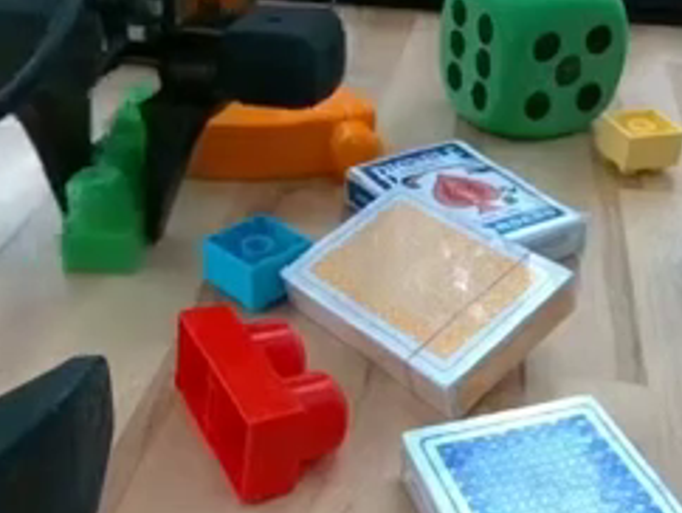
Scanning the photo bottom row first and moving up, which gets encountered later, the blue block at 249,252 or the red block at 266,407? The blue block.
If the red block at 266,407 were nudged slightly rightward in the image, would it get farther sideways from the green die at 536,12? No.
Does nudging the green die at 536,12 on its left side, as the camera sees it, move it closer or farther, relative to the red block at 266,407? Farther.
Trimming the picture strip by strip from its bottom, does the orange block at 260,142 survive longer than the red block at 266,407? Yes.
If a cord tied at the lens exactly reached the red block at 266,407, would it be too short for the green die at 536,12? Yes.
